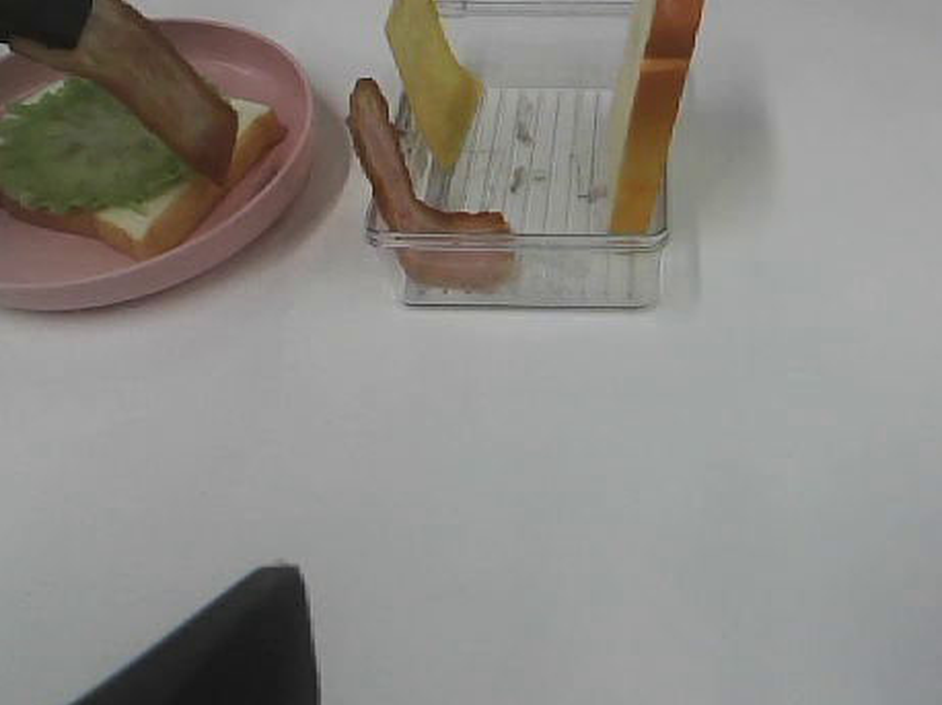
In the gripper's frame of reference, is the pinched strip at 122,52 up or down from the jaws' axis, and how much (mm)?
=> up: 35
